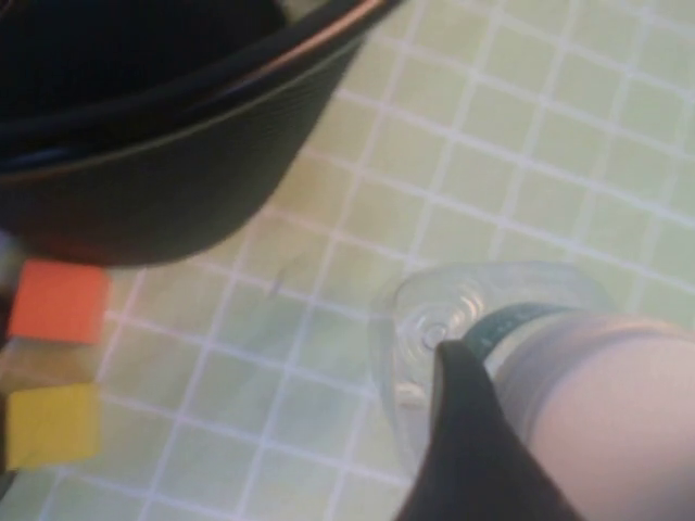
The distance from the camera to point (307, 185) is 33.0 cm.
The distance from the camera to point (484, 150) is 34.5 cm.
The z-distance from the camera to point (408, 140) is 34.2 cm.
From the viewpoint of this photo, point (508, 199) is 34.2 cm away.
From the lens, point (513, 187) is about 34.4 cm away.
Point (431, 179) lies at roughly 33.9 cm from the camera.
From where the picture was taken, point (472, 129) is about 34.7 cm away.
